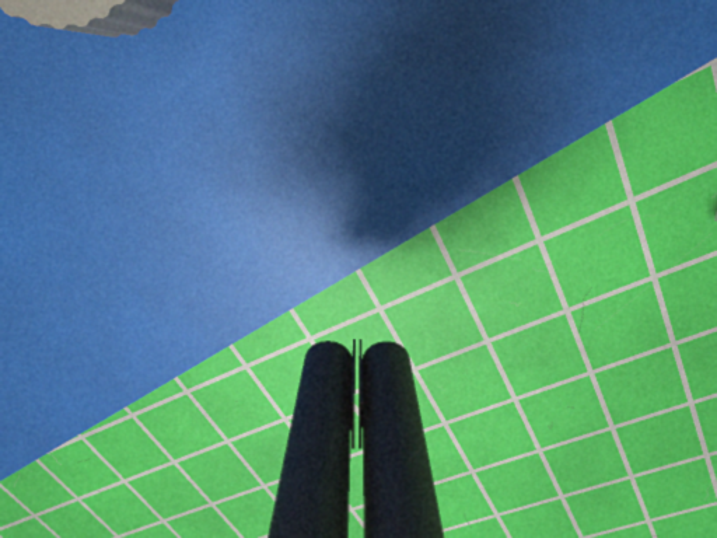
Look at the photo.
Range to the spot at [109, 55]? Report lengths in mm.
141 mm.

Estimate depth: the spot at [108, 259]. Report lengths in mm.
171 mm.

Could you check if the spot at [646, 198] is closer to the camera than 200 mm?
Yep.

Say how far the spot at [44, 282] is from the spot at [475, 53]. Report lengths in mm.
184 mm.

How far from the camera would you say the spot at [475, 53] is? Report lengths in mm.
135 mm.

distance camera the spot at [476, 62]
Report lengths in mm.
135 mm.

